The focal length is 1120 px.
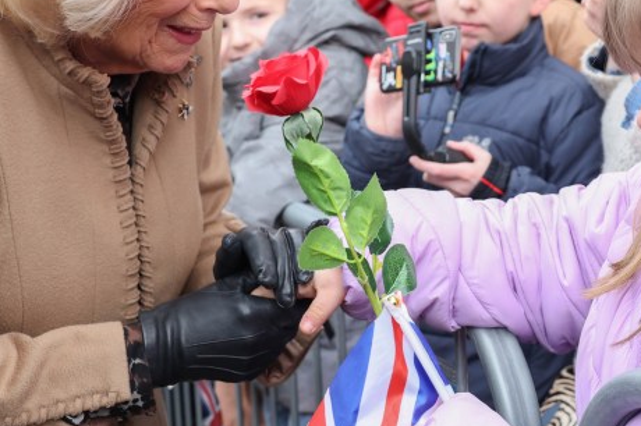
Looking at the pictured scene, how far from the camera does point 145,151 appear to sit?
207 centimetres

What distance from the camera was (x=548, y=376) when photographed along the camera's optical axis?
8.53 feet

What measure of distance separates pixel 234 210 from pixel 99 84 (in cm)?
133

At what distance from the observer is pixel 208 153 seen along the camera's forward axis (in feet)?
7.76

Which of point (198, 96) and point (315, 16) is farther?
point (315, 16)

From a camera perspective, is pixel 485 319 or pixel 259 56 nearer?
pixel 485 319

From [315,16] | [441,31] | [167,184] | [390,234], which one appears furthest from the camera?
[315,16]

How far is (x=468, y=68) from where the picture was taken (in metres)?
2.93

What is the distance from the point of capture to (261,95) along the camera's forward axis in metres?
1.78

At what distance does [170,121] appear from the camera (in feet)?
7.03

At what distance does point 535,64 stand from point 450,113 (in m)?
0.27

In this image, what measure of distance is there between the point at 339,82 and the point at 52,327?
1.66 metres

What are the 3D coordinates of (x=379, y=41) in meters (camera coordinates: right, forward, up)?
(0.19, 3.60, 0.56)

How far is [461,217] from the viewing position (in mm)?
1994

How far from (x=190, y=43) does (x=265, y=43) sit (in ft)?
4.98

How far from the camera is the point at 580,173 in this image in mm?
2769

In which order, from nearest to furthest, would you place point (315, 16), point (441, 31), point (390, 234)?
point (390, 234)
point (441, 31)
point (315, 16)

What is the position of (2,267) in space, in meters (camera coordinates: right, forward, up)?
(-0.51, 1.89, -0.09)

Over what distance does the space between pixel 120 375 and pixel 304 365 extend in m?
1.19

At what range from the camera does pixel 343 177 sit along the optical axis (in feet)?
5.52

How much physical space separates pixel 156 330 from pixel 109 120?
38 centimetres

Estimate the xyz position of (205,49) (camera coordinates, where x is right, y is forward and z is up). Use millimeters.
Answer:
(-228, 2269, 328)
